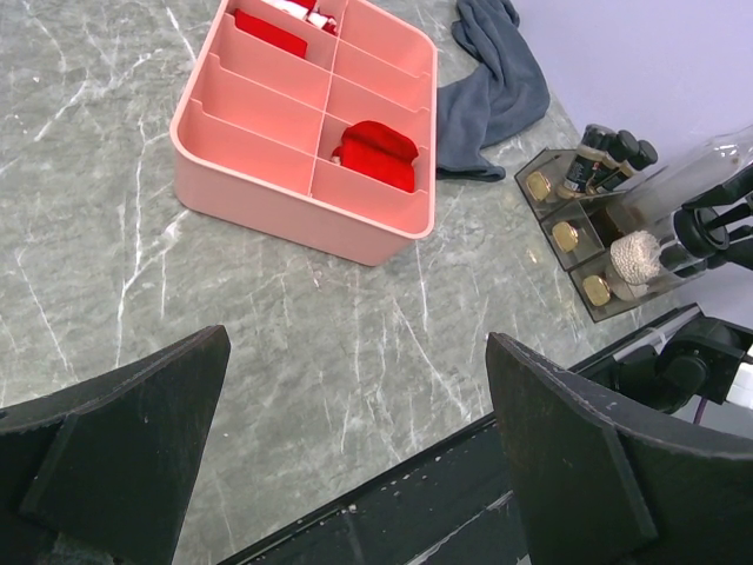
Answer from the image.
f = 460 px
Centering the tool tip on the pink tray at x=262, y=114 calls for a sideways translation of 0.110 meters to the left.
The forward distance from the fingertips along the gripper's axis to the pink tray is 0.338 meters.
